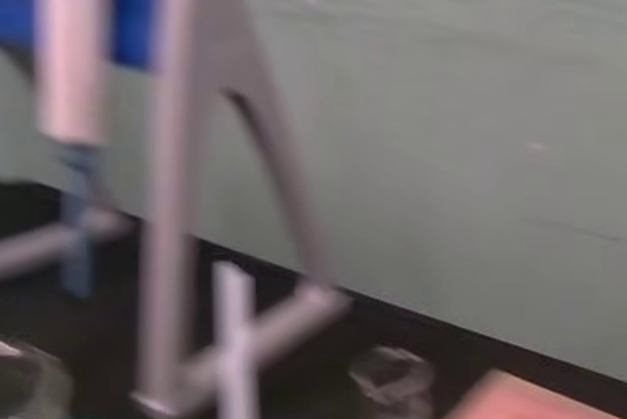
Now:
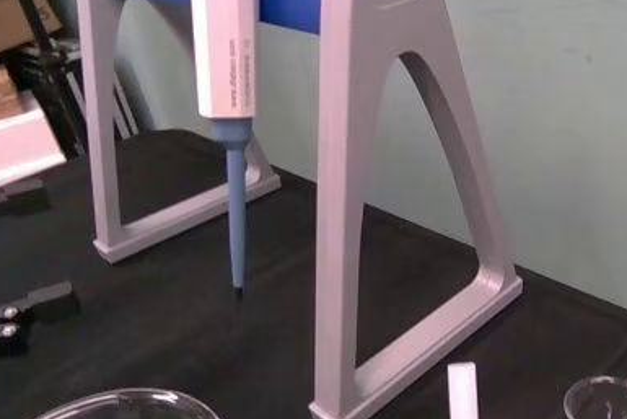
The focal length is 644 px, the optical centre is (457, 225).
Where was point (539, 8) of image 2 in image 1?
[376, 78]
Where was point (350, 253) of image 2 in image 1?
[181, 253]
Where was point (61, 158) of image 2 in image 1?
out of view
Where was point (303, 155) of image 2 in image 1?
hidden
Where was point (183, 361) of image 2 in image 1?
hidden
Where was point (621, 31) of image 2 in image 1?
[443, 98]
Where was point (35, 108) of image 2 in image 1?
out of view
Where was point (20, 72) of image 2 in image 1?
out of view
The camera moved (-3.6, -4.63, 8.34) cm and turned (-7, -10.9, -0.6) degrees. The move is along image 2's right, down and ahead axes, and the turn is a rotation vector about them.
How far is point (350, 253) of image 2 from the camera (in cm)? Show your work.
In image 1: (181, 253)
Lens distortion: small
Without the rotation = (181, 253) rotated by (7, 10.9, 0.6) degrees = (316, 173)
Parallax in y = 173 - 253 = -80 px
Pixels from centre = 173 - 225 = -52 px
Depth = (focal length × move down - pixels from centre × move ahead) / parallax = (644 × (-4.63) - (-52) × 8.34) / (-80) = (-2981.72 - (-433.68)) / (-80) = -2548.04 / (-80) = 31.9 cm
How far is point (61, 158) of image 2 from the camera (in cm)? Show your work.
In image 1: out of view, so can't triangulate
Estimated depth ≈ 150.6 cm
